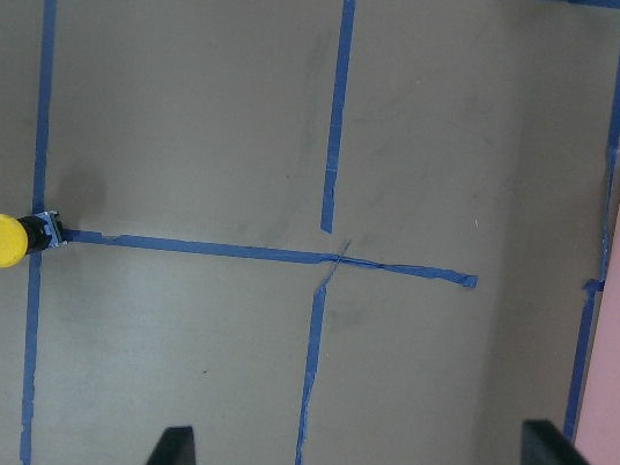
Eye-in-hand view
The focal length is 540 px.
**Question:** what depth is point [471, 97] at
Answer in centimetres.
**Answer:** 45.1 cm

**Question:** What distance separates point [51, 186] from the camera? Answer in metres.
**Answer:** 0.452 m

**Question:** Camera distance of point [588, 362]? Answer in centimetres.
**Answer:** 47.2 cm

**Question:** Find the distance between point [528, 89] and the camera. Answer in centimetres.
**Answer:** 45.1 cm

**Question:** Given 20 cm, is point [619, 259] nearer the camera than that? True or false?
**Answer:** False

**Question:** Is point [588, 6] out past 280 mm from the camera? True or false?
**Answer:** True

